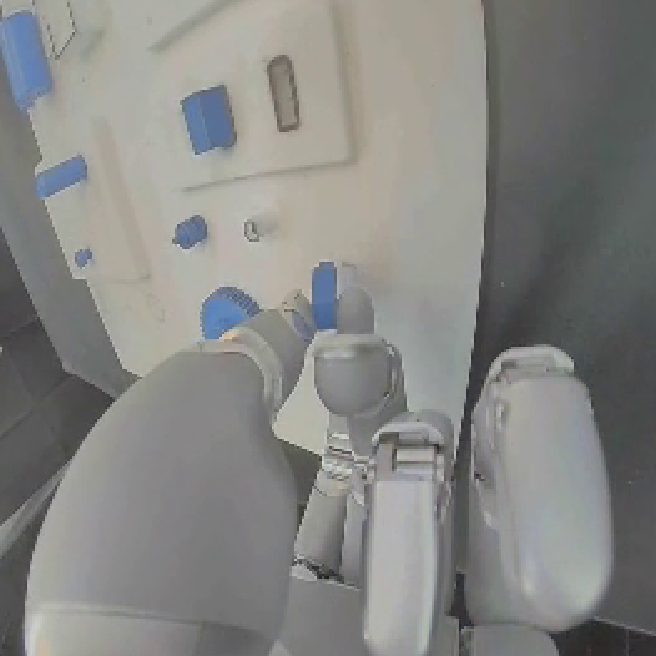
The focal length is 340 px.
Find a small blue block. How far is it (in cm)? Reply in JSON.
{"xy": [210, 115], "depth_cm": 12.9}
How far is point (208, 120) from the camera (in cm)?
12.9
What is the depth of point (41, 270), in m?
0.449
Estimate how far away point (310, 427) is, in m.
0.225
